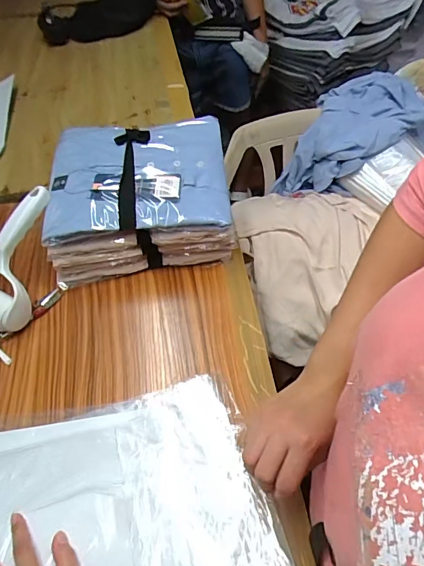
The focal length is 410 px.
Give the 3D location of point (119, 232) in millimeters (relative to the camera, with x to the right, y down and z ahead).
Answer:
(-122, -66, 535)

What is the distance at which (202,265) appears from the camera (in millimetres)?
608

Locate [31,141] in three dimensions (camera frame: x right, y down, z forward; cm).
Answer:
(-35.1, -27.6, 79.0)

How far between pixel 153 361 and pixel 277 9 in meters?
1.61

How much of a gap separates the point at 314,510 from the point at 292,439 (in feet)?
0.32

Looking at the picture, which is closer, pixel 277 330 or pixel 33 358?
pixel 33 358

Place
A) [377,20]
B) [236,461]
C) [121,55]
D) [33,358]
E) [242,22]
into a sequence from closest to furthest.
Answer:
[236,461] < [33,358] < [121,55] < [242,22] < [377,20]

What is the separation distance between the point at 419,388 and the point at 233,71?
4.108 ft

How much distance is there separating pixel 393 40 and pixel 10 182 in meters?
1.52

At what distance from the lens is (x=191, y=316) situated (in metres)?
0.56

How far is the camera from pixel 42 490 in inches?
16.99

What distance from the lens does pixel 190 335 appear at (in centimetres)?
54.3

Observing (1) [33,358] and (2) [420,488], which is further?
(1) [33,358]

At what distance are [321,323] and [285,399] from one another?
441mm

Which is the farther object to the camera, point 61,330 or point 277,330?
point 277,330

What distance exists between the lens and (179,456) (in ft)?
1.44

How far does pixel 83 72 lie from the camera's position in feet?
3.18

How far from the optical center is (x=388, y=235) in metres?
0.39

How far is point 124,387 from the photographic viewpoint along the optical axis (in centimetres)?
50.6

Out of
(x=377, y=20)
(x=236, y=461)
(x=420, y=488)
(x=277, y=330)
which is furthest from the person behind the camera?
(x=377, y=20)

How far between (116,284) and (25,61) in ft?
2.49

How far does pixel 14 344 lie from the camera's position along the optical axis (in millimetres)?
542

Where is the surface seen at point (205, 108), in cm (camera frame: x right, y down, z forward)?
(-2.2, -58.9, 137.0)
